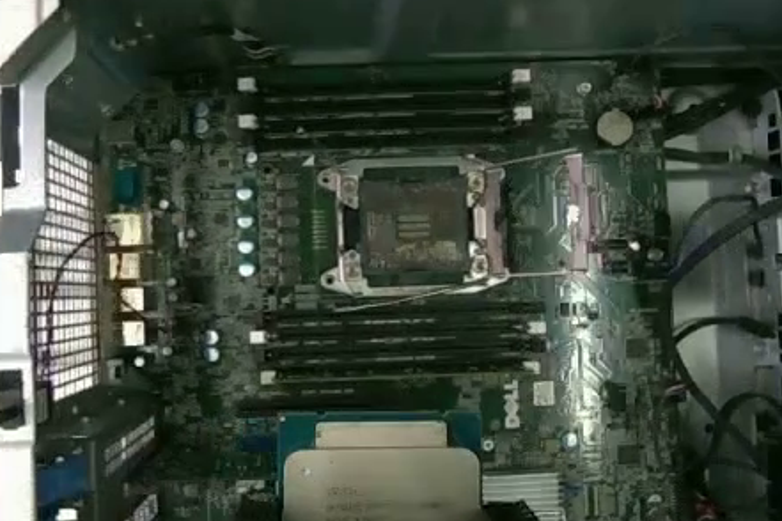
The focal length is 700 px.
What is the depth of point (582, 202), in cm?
39.3
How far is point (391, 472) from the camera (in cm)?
14.6
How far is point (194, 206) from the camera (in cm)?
39.0
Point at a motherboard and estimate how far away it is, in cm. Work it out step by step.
Pixel: (406, 240)
Opposite edges: (114, 344), (651, 329)
Size in the image = sqrt((651 - 114)^2 + (344 - 329)^2) = 537 px
Real size: about 29.4 cm
Depth = focal length * real size / size in the image = 700 * 29.4 / 537 = 38.3 cm
